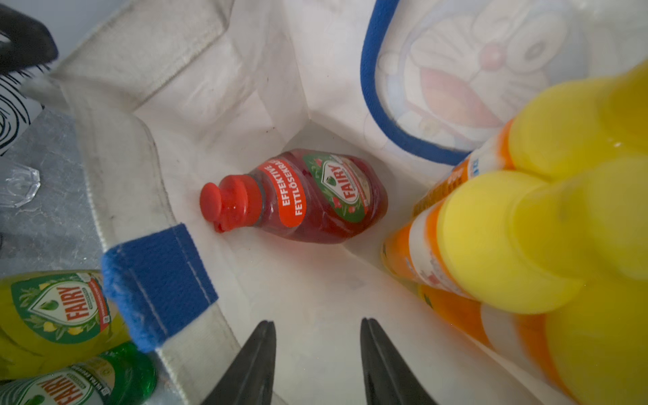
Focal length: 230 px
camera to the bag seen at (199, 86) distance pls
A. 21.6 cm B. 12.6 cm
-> B.
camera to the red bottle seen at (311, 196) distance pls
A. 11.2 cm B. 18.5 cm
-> B.
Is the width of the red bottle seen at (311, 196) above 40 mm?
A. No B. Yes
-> B.
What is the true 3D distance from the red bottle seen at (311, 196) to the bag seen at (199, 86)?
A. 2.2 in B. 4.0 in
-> B.
